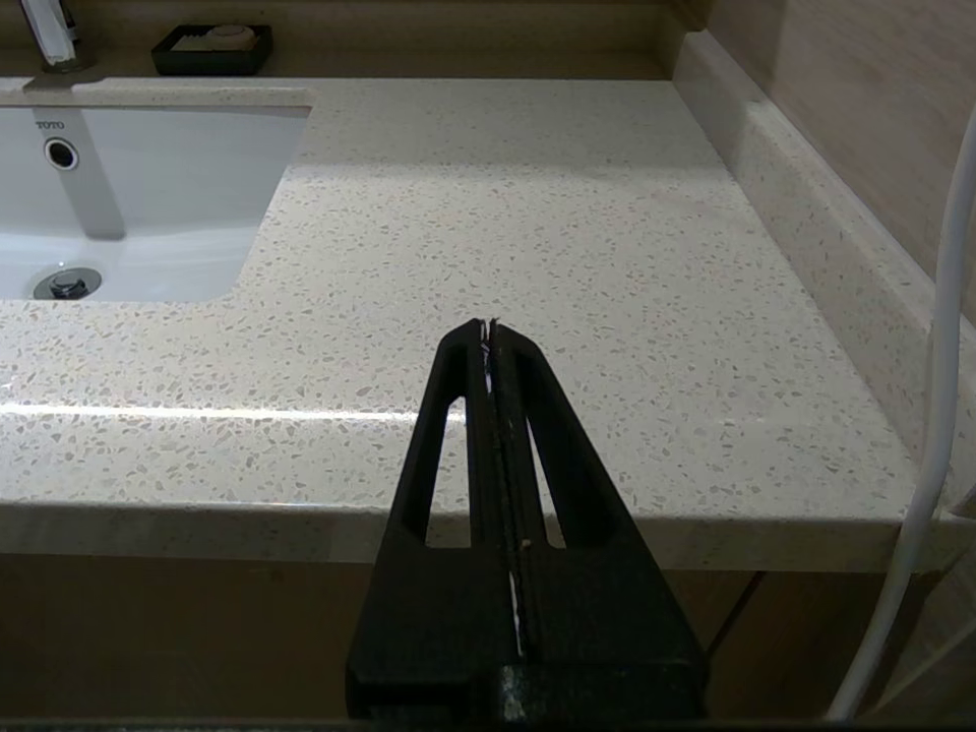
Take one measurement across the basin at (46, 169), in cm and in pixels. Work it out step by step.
Physical span ≈ 13.5 cm
Edge pixels: (46, 109), (46, 275)
Span in the image = 275 - 109 = 166 px
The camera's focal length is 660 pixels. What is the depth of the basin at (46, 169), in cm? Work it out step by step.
Distance from the camera = focal length · physical span / span in the image = 660 · 13.5 / 166 = 53.7 cm
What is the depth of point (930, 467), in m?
0.21
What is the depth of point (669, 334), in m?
0.29
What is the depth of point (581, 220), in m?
0.36
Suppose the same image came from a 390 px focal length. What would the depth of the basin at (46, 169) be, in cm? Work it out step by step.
Distance from the camera = focal length · physical span / span in the image = 390 · 13.5 / 166 = 31.7 cm
